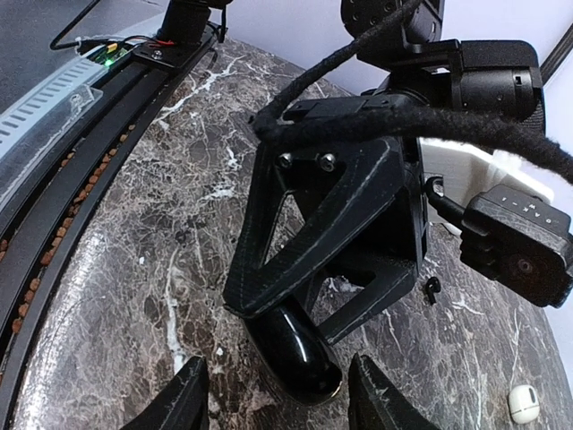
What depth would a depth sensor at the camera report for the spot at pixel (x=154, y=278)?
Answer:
About 17.0 cm from the camera.
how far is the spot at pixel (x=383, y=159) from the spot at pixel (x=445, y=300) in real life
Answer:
It's about 25.7 cm.
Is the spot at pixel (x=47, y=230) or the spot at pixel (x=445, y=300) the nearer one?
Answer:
The spot at pixel (x=47, y=230), it seems.
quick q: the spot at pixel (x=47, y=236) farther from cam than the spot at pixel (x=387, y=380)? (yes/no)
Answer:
yes
